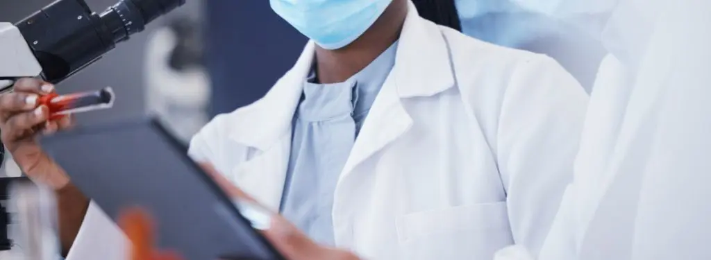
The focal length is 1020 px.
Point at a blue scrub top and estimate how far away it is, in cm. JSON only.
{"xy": [328, 143], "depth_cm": 113.7}
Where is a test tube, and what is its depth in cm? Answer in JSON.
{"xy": [78, 102], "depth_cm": 108.4}
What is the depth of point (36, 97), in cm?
113.6
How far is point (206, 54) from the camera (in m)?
1.179
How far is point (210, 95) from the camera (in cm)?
117.8
